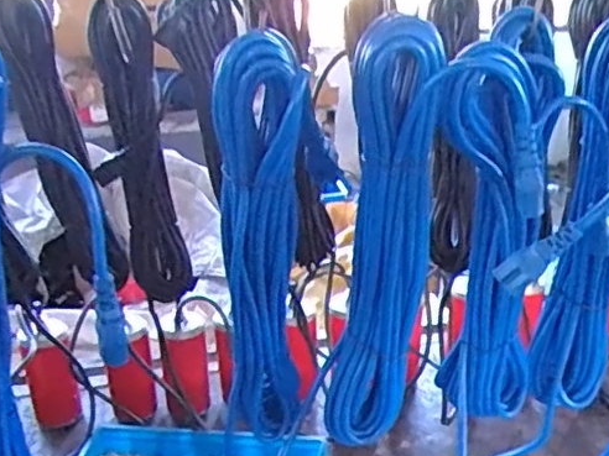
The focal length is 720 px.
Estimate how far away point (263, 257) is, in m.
0.54
